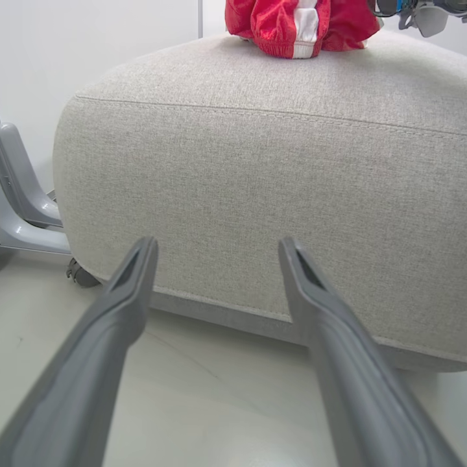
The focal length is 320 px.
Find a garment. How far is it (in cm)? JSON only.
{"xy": [292, 28], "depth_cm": 29.7}
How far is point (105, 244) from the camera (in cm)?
37.4
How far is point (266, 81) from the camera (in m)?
0.291
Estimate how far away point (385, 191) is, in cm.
25.3
